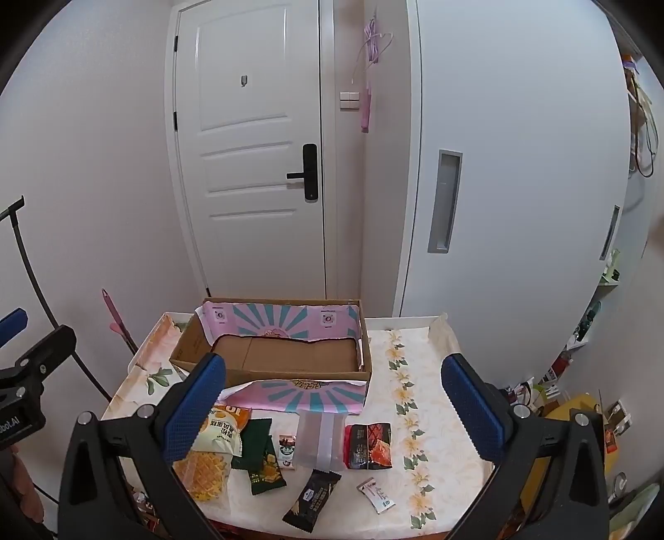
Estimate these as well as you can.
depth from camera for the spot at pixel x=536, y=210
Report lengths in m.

Approximately 0.410 m.

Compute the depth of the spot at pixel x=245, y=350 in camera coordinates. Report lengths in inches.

About 19.1 in from the camera.

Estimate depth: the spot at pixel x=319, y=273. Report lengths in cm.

142.0 cm, roughly.

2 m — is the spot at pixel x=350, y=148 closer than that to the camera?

yep

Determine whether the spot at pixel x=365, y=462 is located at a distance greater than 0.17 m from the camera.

yep

